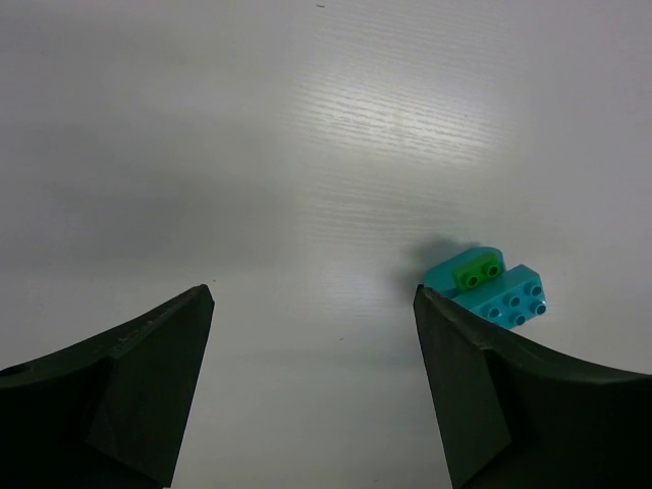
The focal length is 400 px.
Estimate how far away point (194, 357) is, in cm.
13.2
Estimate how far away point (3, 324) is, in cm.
27.0
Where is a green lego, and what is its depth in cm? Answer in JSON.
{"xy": [485, 267], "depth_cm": 27.3}
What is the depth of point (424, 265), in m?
0.319
